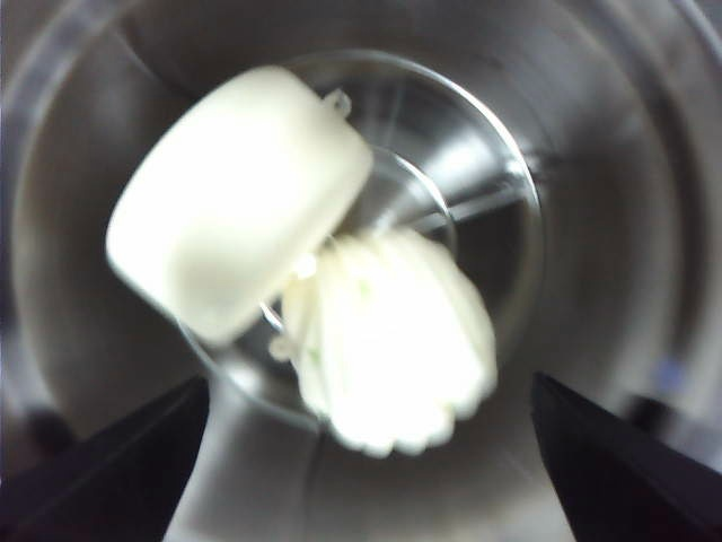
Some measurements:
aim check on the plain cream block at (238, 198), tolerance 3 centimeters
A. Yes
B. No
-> B. No
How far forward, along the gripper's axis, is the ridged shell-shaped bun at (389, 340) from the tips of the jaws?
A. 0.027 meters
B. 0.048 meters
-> A. 0.027 meters
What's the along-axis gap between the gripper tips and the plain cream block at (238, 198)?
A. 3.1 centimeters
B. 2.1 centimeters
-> A. 3.1 centimeters
